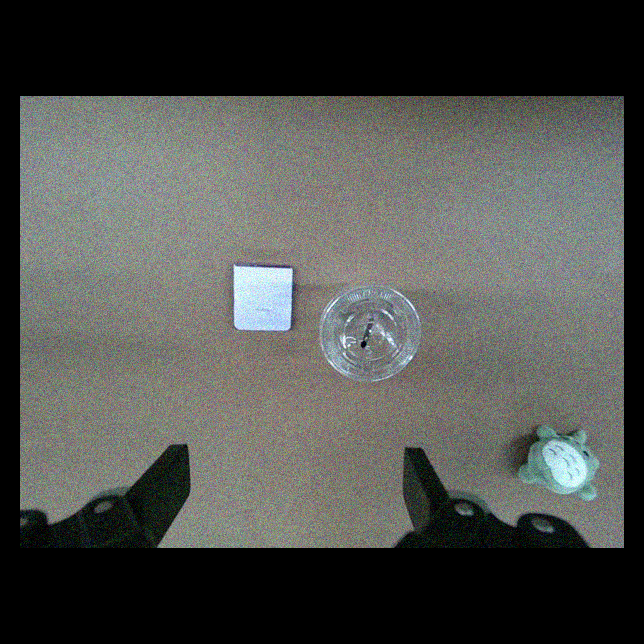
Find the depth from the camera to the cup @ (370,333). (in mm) 362 millimetres
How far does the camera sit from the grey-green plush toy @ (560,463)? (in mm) 507 millimetres
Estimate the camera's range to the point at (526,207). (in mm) 473 millimetres
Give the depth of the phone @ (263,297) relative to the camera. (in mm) 483 millimetres
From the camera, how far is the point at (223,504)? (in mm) 563 millimetres
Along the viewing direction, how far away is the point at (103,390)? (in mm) 510 millimetres
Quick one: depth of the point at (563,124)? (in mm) 451 millimetres
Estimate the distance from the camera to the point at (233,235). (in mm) 467 millimetres
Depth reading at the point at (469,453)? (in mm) 558 millimetres
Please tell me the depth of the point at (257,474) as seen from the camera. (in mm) 552 millimetres
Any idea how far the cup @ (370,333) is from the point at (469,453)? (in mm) 326 millimetres
